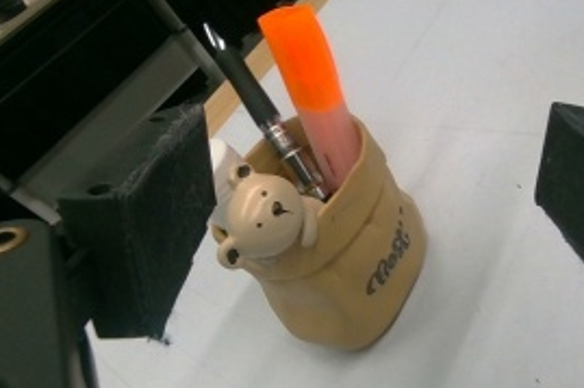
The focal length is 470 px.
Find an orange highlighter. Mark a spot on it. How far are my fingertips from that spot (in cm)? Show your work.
Where the fingertips would meet: pixel (373, 145), depth ≈ 10.8 cm
Orange highlighter: pixel (292, 31), depth ≈ 17.4 cm
Forward = object depth − fingertip depth = 17.4 − 10.8 = 6.6 cm
Right of the fingertips ≈ -2.7 cm
Down from the fingertips ≈ -4.5 cm
Straight-line distance = √(forward² + right² + down²) = √(6.6² + (-2.7)² + (-4.5)²) = 8.4 cm
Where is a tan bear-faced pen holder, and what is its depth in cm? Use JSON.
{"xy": [337, 282], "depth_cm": 18.2}
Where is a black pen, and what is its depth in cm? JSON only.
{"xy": [263, 113], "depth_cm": 21.2}
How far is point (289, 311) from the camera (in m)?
0.20
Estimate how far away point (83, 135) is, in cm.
151.5
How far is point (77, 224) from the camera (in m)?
0.07
